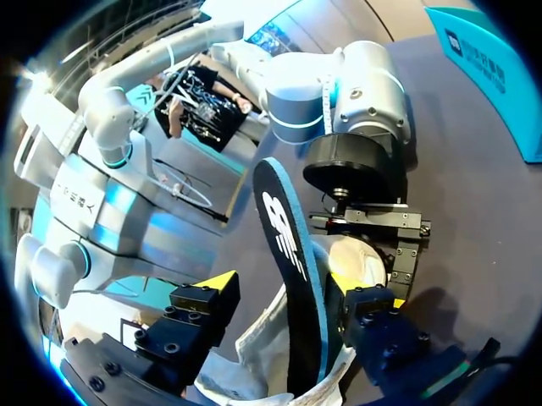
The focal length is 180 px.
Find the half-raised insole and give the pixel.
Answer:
(283, 245)

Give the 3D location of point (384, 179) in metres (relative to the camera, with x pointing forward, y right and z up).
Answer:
(0.111, 0.072, 0.020)

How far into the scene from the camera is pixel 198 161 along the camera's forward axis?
208.2 centimetres

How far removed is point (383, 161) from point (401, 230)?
60 millimetres

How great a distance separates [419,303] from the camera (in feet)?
0.397

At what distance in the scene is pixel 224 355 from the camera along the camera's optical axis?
10.14 inches

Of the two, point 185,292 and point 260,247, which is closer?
point 185,292

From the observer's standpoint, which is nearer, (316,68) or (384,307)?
(384,307)

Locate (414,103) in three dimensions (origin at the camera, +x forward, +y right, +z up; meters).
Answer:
(0.211, 0.234, 0.186)

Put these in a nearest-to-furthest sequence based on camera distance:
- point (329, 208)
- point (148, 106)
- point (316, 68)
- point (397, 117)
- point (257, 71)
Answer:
point (397, 117) < point (316, 68) < point (329, 208) < point (257, 71) < point (148, 106)

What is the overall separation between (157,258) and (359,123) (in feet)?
2.511

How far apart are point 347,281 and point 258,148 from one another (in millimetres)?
541

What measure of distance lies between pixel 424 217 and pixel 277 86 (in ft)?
0.812

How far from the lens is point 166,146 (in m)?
1.766

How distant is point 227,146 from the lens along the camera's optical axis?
1.107 m

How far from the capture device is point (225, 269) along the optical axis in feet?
1.261

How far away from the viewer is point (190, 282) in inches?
27.30

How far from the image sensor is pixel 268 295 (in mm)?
265
